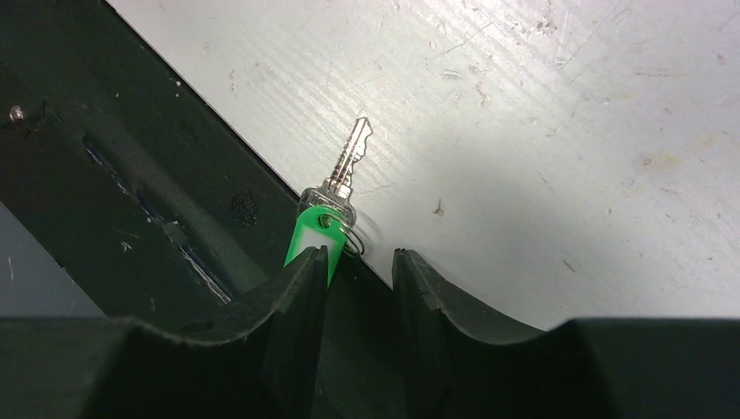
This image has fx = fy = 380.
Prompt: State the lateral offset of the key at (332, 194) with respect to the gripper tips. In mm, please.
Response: My estimate is 11 mm left.

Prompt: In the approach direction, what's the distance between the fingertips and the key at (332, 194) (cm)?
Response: 2.2 cm from the fingertips.

